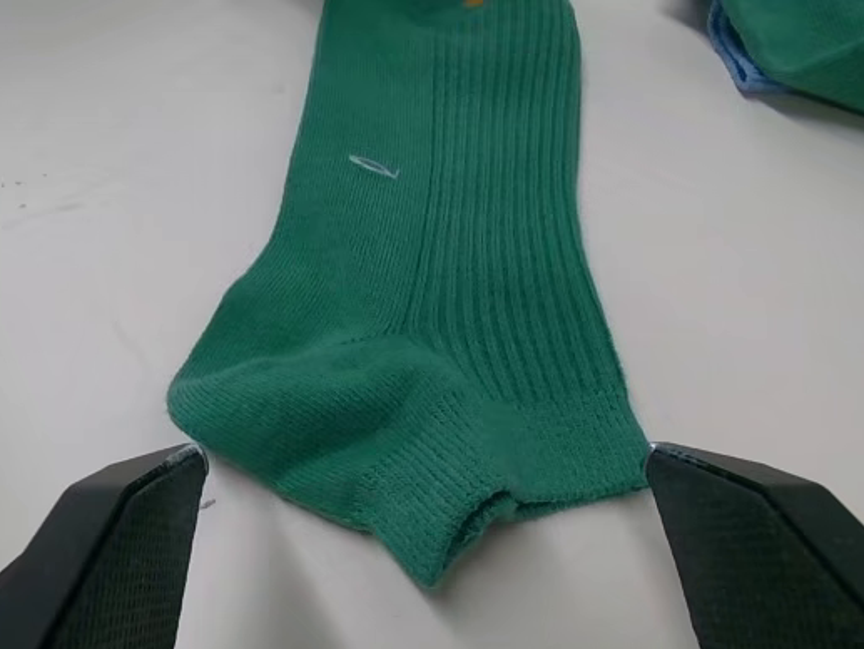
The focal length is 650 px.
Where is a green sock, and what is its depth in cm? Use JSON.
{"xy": [406, 368], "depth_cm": 12.6}
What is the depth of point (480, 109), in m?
0.186
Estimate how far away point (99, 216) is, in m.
0.174
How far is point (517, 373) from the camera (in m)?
0.140
